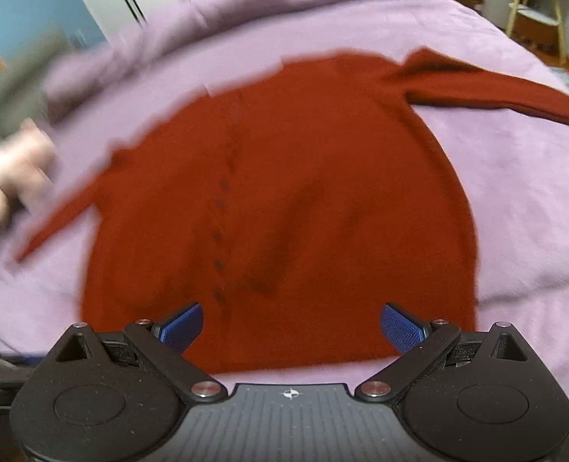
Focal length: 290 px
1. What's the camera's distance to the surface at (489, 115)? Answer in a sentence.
It's 27 centimetres away.
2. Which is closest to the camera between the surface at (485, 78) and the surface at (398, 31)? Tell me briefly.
Looks like the surface at (485, 78).
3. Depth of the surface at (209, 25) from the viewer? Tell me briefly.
74 centimetres or so.
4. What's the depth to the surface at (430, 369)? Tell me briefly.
Looks like 6 centimetres.
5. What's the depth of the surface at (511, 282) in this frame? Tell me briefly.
Roughly 17 centimetres from the viewpoint.
